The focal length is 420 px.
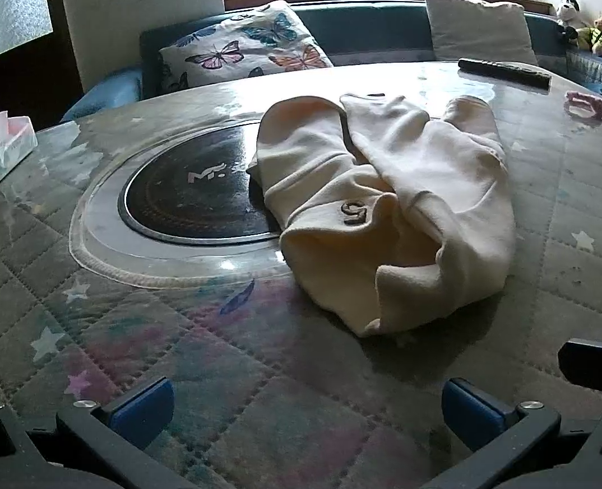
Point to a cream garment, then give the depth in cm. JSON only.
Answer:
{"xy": [389, 205], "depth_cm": 20.9}

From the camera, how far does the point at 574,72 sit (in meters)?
1.854

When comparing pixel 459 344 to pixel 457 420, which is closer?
pixel 457 420

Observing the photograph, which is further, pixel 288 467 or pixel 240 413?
pixel 240 413

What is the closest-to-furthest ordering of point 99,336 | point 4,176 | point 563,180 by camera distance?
point 99,336, point 563,180, point 4,176

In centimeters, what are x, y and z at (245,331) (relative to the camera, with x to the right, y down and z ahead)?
(-2.8, 4.3, 20.2)

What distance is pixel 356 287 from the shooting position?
20.4 cm

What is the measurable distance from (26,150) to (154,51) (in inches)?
55.21

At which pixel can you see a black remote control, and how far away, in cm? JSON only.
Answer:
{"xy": [501, 74], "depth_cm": 60.1}

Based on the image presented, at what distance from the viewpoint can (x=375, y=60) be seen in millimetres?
1855

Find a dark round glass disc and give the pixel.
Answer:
(189,199)

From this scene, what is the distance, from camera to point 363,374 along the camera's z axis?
0.174 meters

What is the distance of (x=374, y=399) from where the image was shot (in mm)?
163

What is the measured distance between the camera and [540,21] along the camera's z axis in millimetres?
1801

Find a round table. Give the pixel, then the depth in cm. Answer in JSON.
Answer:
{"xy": [26, 289], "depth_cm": 24.5}

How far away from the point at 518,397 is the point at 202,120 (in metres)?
0.447

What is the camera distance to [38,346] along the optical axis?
201 mm

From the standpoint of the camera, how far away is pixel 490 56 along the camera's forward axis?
1770 mm

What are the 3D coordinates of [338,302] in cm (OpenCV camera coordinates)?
(1.8, 2.8, 20.2)

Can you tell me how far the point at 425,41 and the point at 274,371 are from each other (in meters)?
2.075

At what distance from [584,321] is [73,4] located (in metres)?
2.220
